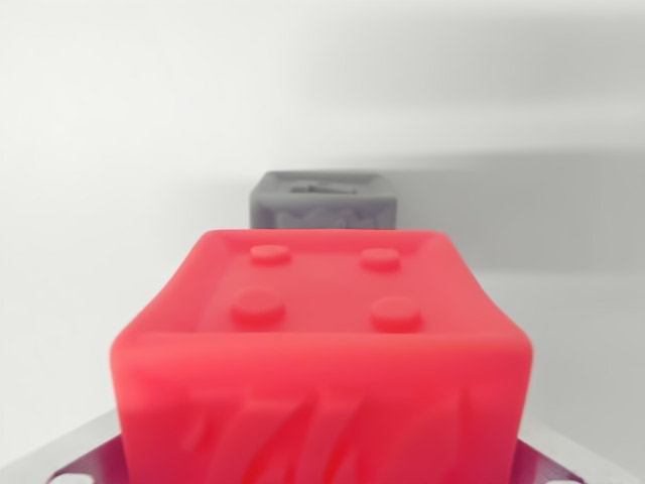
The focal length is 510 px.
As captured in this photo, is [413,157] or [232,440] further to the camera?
[413,157]

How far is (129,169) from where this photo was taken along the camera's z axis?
23.6cm

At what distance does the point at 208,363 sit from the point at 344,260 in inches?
1.44

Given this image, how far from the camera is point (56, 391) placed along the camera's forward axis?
26.9cm

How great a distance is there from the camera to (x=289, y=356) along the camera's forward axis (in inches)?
2.66

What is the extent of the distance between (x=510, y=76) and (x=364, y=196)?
9.5 centimetres

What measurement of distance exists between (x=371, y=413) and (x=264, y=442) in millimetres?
16

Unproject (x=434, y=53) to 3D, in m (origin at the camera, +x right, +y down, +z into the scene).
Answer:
(0.046, -0.082, 0.222)

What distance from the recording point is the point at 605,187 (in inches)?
9.46

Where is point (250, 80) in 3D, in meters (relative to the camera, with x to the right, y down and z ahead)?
(-0.035, -0.072, 0.225)

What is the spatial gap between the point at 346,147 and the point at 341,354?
6.92 inches

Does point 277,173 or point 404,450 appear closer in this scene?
point 404,450

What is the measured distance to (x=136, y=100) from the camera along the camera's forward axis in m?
0.227

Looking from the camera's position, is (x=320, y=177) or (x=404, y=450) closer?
(x=404, y=450)

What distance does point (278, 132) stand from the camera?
0.231 metres

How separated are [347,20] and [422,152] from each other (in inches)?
2.59

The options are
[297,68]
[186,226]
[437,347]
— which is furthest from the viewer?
[186,226]

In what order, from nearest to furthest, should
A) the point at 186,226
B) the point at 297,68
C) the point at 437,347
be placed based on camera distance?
1. the point at 437,347
2. the point at 297,68
3. the point at 186,226

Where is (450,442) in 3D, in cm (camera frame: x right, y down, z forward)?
(1.8, 2.9, 7.4)

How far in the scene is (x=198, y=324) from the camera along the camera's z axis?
7.3cm

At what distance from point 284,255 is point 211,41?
0.523 feet

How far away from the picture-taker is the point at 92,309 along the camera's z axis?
255 millimetres

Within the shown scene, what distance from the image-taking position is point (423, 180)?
238 millimetres
